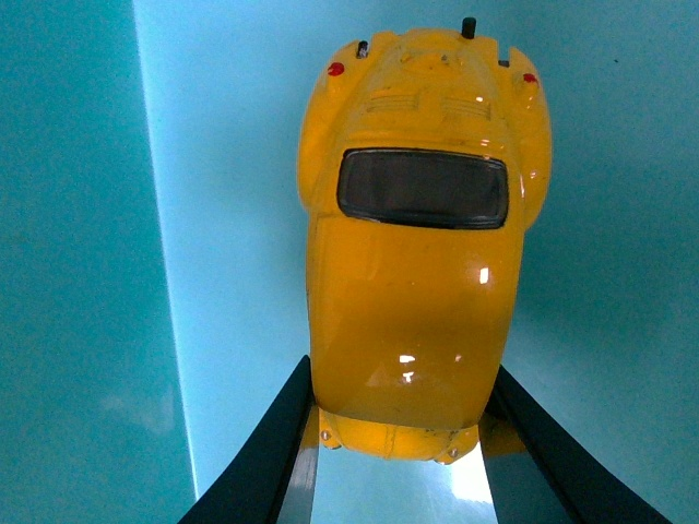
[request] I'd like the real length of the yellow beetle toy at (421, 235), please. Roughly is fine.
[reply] 3 inches end to end.
